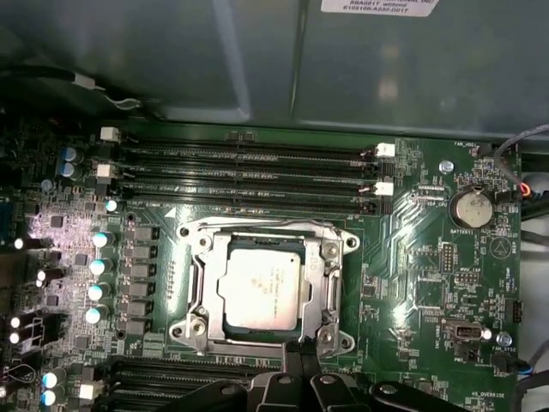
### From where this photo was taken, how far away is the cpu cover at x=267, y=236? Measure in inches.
7.3 inches

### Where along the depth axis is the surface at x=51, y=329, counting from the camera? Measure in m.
0.186 meters

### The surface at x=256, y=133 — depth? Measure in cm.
19.6 centimeters

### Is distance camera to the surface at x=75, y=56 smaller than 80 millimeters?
no

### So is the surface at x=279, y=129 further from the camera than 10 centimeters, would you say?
yes

